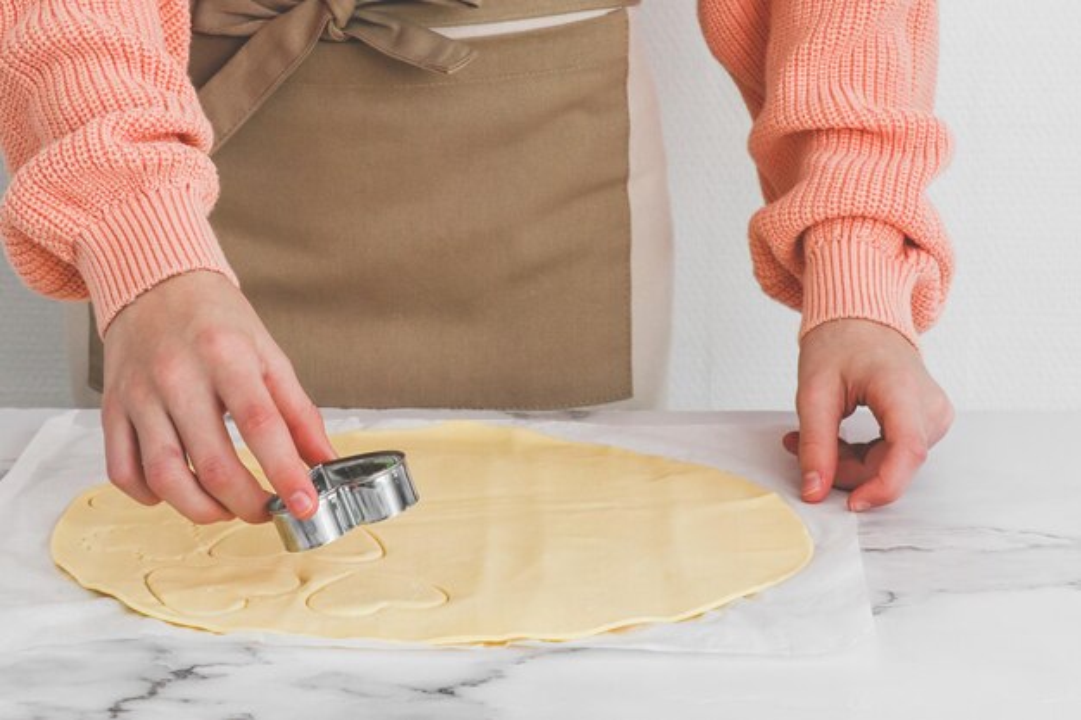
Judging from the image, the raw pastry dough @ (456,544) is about 0.38 m long.
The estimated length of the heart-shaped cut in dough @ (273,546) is 0.09 m.
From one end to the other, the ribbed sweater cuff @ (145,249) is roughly 0.07 m.
